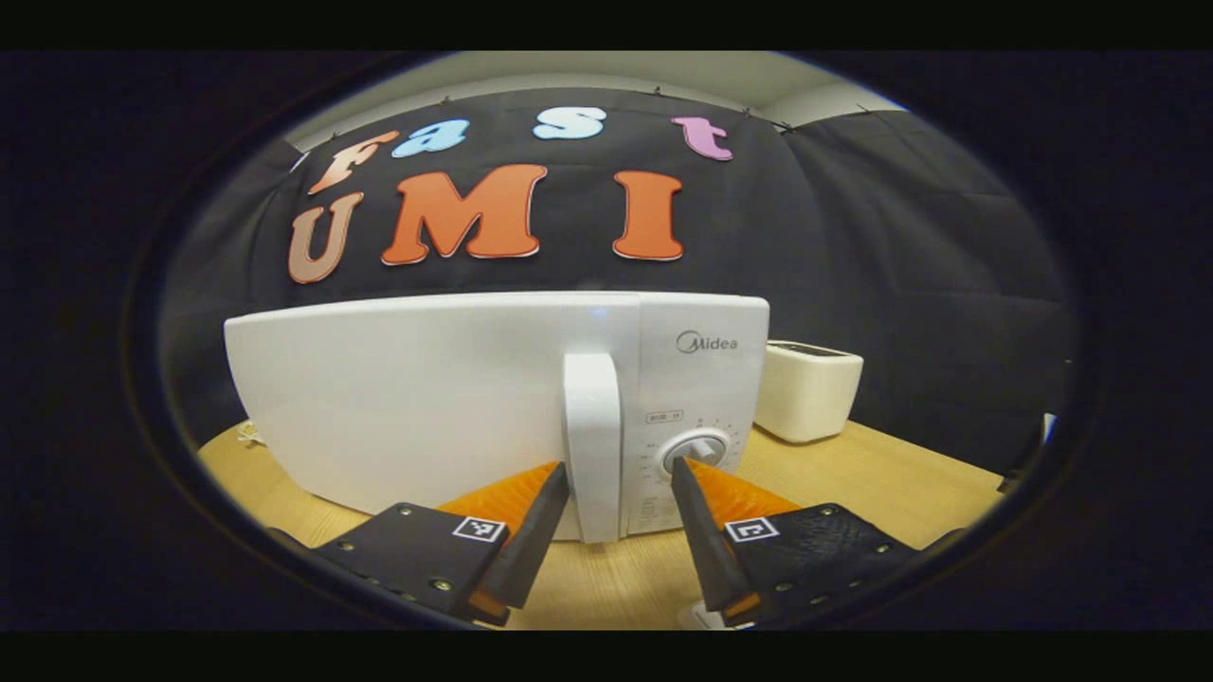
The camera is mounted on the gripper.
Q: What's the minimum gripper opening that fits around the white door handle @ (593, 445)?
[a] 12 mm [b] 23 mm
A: b
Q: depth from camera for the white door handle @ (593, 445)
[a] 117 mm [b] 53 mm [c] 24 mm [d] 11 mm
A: a
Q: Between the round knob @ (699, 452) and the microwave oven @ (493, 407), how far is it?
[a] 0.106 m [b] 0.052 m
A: a
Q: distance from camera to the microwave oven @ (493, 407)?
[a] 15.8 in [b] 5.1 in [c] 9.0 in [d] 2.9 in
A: b
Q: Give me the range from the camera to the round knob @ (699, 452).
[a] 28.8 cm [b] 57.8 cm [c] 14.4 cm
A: c
